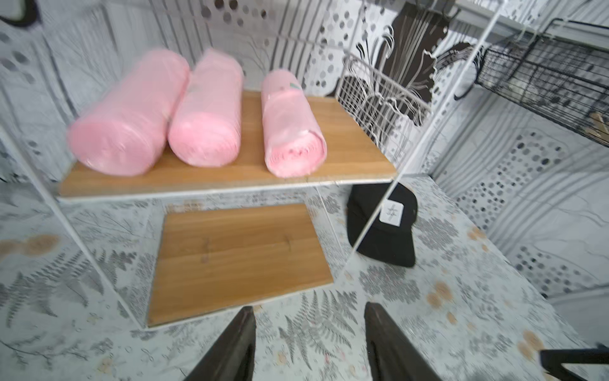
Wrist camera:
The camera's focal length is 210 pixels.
If a fog effect that thickens with distance were added to this image, which of the black cap seen at (385, 245) or the roll seen at (117, 137) would stay more clearly visible?

the roll

In image coordinates where y increases downward, which object has the bigger y value: the roll seen at (117, 137) or the black cap seen at (385, 245)?

the black cap

Which image half, right or left, should the arm drop a lid in so it is on the other side from the roll seen at (117, 137)?

right

Pick the item nearer the photo's left edge: the roll seen at (117, 137) or the black cap seen at (385, 245)?

the roll

